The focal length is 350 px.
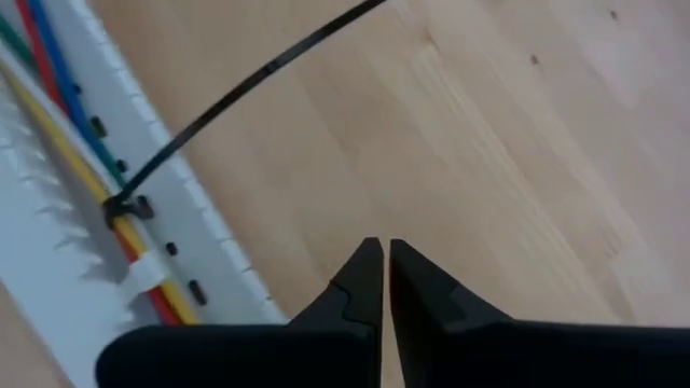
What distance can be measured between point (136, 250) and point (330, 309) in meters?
0.140

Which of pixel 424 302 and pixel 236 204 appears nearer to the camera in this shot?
pixel 424 302

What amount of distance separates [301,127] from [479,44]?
12.5cm

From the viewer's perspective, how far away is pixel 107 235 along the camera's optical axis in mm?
165

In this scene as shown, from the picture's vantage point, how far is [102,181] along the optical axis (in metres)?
0.169

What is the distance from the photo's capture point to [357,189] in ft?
0.636

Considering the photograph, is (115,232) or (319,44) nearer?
(115,232)

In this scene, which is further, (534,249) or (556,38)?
(556,38)

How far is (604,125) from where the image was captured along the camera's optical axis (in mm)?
217

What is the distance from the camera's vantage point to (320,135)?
7.80 inches

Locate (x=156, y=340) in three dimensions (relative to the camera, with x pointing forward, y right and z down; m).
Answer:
(0.035, -0.019, 0.015)

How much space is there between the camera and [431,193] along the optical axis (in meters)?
0.197

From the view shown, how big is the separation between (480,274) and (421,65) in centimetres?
12.8

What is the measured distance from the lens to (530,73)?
0.720ft

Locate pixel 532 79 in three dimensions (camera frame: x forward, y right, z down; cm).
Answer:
(21.9, 11.6, -7.3)

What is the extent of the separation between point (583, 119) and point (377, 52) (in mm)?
135

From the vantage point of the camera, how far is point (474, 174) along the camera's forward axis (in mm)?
202
